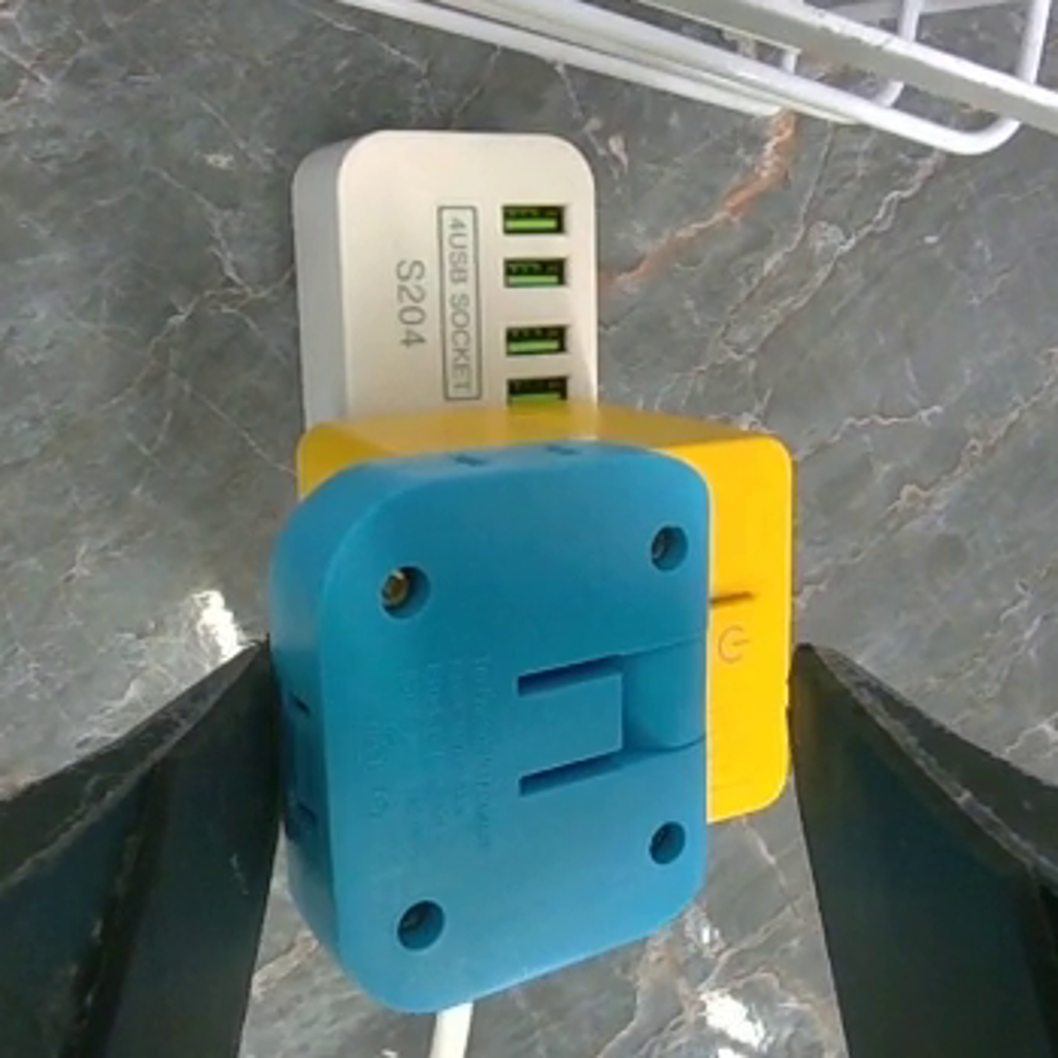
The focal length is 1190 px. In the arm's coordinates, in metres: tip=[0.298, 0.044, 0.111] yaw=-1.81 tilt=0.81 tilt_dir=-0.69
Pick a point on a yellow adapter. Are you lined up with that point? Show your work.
Yellow adapter: pixel (747, 468)
Going straight down, the gripper lands at: (540, 674)
Offset right in the picture ≈ 0.037 m
Offset up in the picture ≈ 0.023 m
Picture right, in the arm's axes = (cos(yaw), sin(yaw)) = (cos(-1.81), sin(-1.81)) = (-0.237, -0.972)
Picture up, in the arm's axes = (-sin(yaw), cos(yaw)) = (0.972, -0.237)
Move = offset right × picture right + offset up × picture up = 0.037 × (-0.237, -0.972) + 0.023 × (0.972, -0.237) = (0.014, -0.041) m
New position = tip + move = (0.298, 0.044) + (0.014, -0.041) = (0.312, 0.003) m
Length of the move = √(0.014² + (-0.041)²) = 0.043 m
Lined up (within 0.02 m)? 0.043 ≥ 0.02, so no
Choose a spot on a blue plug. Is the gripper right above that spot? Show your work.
Blue plug: pixel (489, 613)
Going straight down, the gripper lands at: (540, 674)
Offset right in the picture ≈ -0.010 m
Offset up in the picture ≈ 0.011 m
Picture right, in the arm's axes = (cos(yaw), sin(yaw)) = (cos(-1.81), sin(-1.81)) = (-0.237, -0.972)
Picture up, in the arm's axes = (-sin(yaw), cos(yaw)) = (0.972, -0.237)
Move = offset right × picture right + offset up × picture up = -0.010 × (-0.237, -0.972) + 0.011 × (0.972, -0.237) = (0.013, 0.007) m
New position = tip + move = (0.298, 0.044) + (0.013, 0.007) = (0.311, 0.051) m
Length of the move = √(0.013² + 0.007²) = 0.015 m
Lined up (within 0.02 m)? 0.015 < 0.02, so yes
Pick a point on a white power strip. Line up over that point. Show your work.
White power strip: pixel (444, 247)
Going straight down, the gripper lands at: (540, 674)
Offset right in the picture ≈ 0.011 m, after correcting for the viewing angle (in raw pixels, the point is left of the landing spot)
Offset up in the picture ≈ 0.057 m
Picture right, in the arm's axes = (cos(yaw), sin(yaw)) = (cos(-1.81), sin(-1.81)) = (-0.237, -0.972)
Picture up, in the arm's axes = (-sin(yaw), cos(yaw)) = (0.972, -0.237)
Move = offset right × picture right + offset up × picture up = 0.011 × (-0.237, -0.972) + 0.057 × (0.972, -0.237) = (0.053, -0.024) m
New position = tip + move = (0.298, 0.044) + (0.053, -0.024) = (0.351, 0.020) m
Length of the move = √(0.053² + (-0.024)²) = 0.058 m
Lined up before moving (within 0.02 m)? 0.058 ≥ 0.02, so no
